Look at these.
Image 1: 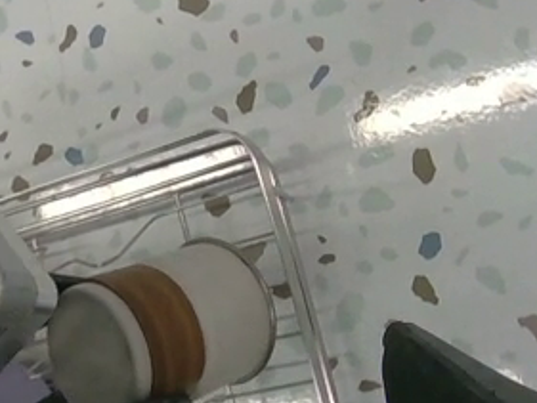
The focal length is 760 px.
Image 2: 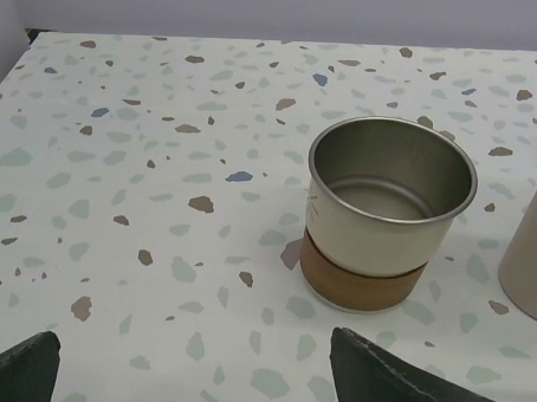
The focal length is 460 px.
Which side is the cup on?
Right
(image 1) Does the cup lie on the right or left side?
Left
